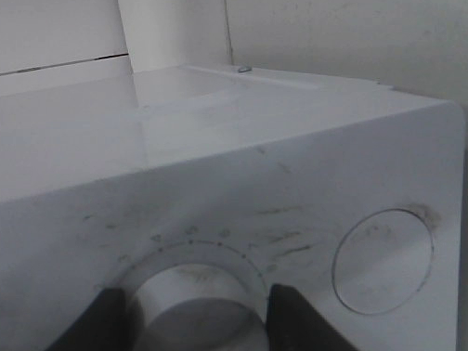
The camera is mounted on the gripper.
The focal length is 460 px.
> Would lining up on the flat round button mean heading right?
Yep
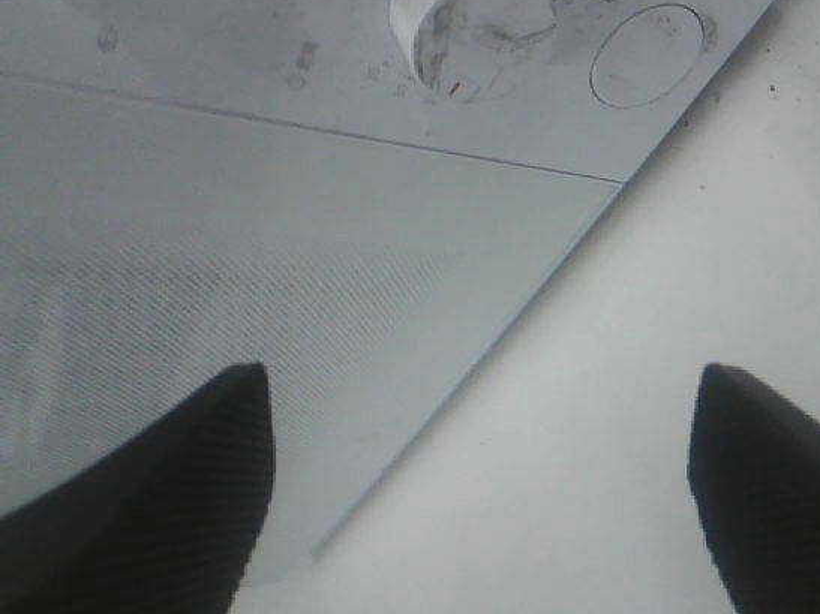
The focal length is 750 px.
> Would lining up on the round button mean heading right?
Yep
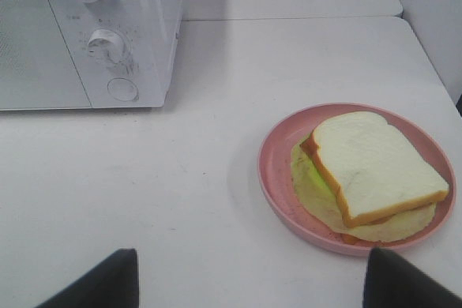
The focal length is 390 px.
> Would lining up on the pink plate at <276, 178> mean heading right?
Yep
